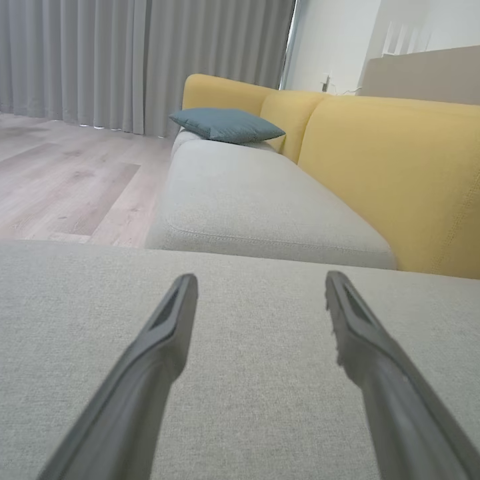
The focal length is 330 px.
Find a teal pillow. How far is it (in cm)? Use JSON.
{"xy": [228, 125], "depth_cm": 163.9}
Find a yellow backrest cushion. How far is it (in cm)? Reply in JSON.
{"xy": [456, 174], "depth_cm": 66.6}
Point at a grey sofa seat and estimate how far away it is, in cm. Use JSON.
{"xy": [246, 207], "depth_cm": 72.6}
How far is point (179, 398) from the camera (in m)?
0.241
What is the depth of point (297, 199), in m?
0.846
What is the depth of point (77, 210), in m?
1.406
